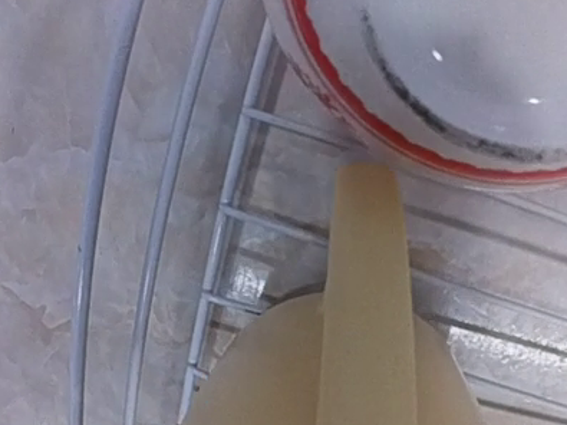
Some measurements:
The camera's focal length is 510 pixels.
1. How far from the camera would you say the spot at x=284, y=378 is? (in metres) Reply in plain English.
0.093 meters, roughly.
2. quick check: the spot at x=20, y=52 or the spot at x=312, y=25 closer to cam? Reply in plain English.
Looks like the spot at x=312, y=25.
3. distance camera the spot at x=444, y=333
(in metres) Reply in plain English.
Looks like 0.164 meters.
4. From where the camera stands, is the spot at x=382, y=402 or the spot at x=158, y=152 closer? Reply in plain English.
The spot at x=382, y=402 is closer to the camera.
